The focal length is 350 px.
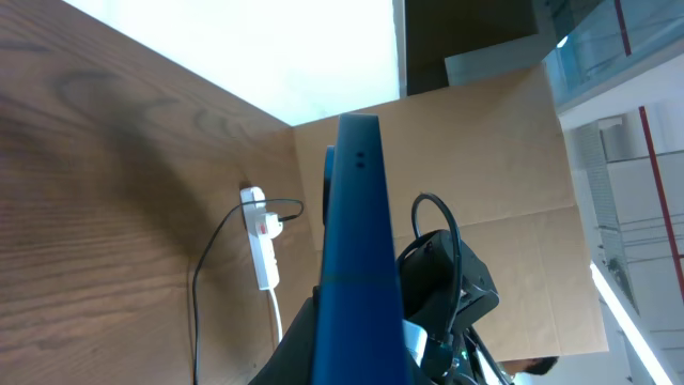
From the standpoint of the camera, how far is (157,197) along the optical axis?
0.460 m

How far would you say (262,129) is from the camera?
34.58 inches

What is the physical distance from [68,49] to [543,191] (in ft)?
3.380

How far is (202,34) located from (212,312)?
0.411 meters

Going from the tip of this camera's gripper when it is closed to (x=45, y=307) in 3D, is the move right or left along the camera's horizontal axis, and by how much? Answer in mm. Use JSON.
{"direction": "left", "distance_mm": 257}

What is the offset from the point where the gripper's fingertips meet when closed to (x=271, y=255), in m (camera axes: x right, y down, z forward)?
(-0.150, 0.095, 0.625)

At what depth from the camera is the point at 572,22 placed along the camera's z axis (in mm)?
3106

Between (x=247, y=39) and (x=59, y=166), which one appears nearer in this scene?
(x=59, y=166)

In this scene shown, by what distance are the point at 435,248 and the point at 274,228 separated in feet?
1.554

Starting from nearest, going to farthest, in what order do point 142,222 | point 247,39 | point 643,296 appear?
1. point 142,222
2. point 247,39
3. point 643,296

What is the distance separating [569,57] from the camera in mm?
3288

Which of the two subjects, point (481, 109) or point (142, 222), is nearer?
point (142, 222)

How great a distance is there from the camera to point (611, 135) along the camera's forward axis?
315.0cm

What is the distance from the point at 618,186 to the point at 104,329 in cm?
391.8

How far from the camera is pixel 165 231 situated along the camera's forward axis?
461mm

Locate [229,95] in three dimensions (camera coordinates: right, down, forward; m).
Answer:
(-0.244, -0.205, 0.733)

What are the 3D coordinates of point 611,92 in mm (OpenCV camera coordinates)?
(1929, -724, 2480)

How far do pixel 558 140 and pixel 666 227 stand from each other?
10.059ft

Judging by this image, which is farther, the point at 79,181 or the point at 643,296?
the point at 643,296

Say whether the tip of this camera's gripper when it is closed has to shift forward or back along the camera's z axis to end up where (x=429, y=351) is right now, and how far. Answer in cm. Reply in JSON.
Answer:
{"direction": "forward", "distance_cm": 8.4}

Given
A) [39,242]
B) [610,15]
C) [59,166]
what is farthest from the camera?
[610,15]

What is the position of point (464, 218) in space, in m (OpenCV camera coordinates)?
(0.340, 0.073, 0.985)

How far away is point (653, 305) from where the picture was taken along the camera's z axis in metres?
3.071

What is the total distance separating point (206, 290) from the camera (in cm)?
52.5

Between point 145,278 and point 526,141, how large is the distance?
946 millimetres

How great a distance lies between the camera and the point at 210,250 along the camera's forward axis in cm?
55.4

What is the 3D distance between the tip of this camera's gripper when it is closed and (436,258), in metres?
0.183
